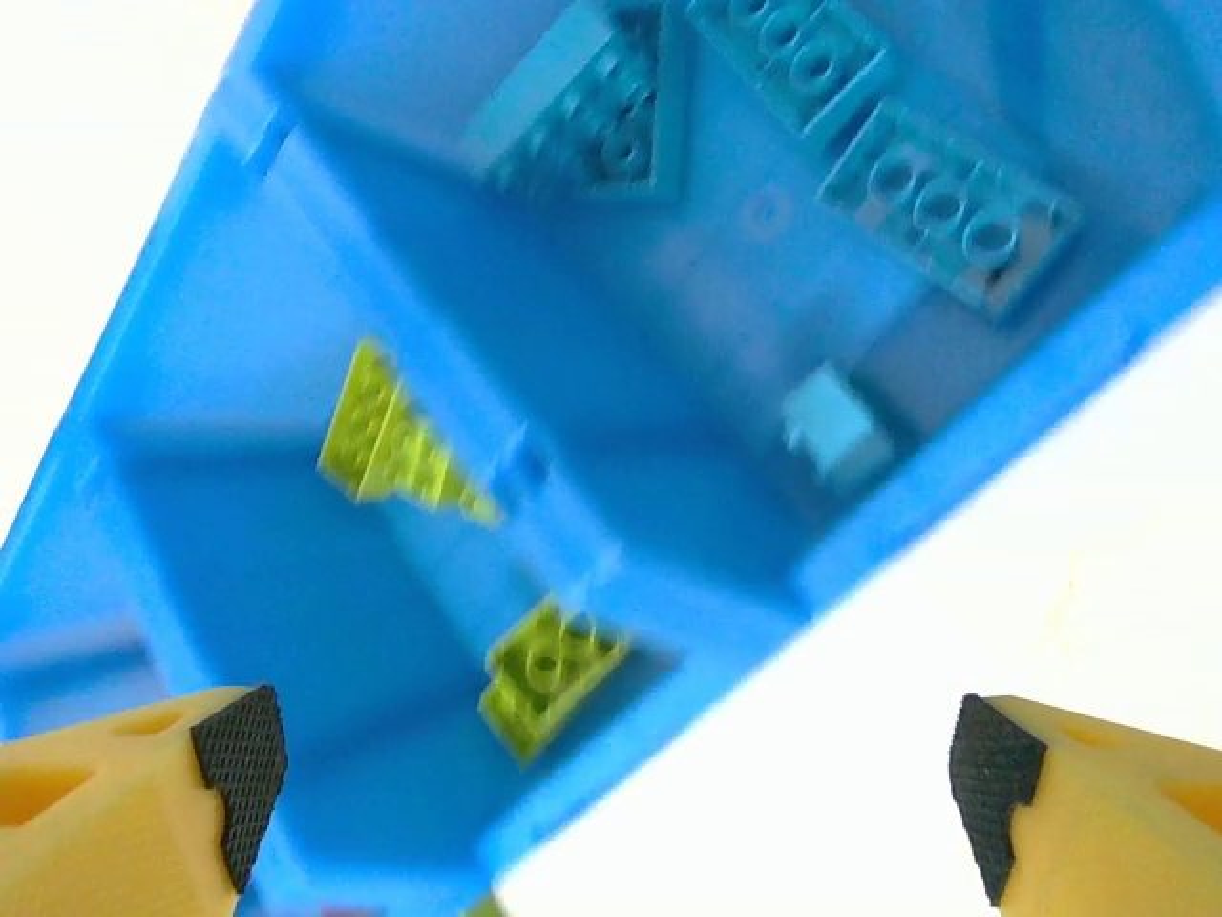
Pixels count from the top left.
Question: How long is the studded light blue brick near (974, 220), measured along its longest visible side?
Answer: About 0.066 m

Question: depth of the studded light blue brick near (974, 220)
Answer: About 0.206 m

